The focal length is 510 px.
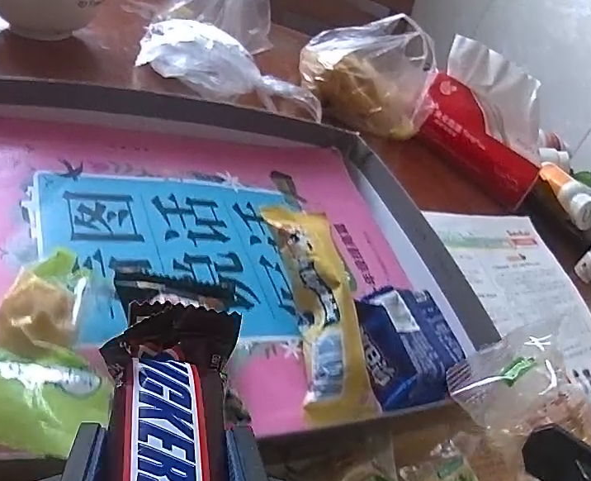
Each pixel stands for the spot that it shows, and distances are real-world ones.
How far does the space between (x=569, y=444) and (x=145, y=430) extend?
139 millimetres

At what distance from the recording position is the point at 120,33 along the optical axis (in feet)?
1.581

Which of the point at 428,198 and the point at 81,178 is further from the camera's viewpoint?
the point at 428,198

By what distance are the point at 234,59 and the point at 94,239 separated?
22.8cm

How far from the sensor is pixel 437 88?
22.73 inches

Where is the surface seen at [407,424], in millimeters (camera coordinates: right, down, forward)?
(51, 77, 209)

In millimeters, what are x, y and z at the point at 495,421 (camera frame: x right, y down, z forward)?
(77, 62, 170)

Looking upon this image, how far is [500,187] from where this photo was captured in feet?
1.905

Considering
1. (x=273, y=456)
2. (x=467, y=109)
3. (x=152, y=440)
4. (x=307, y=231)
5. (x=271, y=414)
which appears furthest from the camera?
(x=467, y=109)

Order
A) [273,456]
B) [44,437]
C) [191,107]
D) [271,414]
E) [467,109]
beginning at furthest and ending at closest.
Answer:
[467,109]
[191,107]
[271,414]
[273,456]
[44,437]

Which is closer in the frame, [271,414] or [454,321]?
[271,414]

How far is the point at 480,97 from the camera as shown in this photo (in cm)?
57.9

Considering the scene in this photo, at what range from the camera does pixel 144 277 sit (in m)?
0.195

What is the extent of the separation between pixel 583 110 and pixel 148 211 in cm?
98.0

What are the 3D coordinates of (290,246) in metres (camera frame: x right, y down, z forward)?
(-0.003, 0.003, 0.247)

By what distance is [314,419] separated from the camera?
0.204 metres

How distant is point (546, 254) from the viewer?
51.1cm

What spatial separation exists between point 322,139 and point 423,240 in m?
0.110

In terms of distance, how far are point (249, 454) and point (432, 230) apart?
0.263m

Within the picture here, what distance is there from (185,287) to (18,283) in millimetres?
67

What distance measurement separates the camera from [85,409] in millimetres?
135

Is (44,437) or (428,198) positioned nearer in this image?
(44,437)

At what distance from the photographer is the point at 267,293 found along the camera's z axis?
26.0 centimetres
